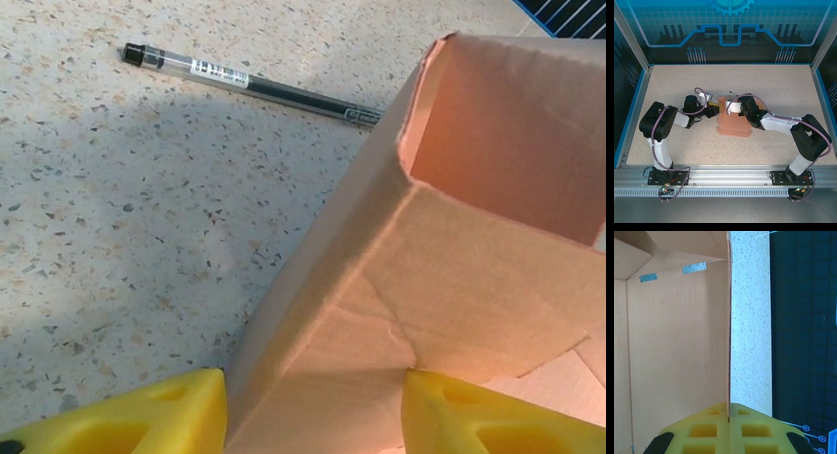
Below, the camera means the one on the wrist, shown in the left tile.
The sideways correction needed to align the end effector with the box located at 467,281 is 2 centimetres to the right.
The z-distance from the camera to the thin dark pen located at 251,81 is 21 centimetres.
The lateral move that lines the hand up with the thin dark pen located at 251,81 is 3 centimetres to the left.
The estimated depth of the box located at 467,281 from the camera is 7 centimetres.
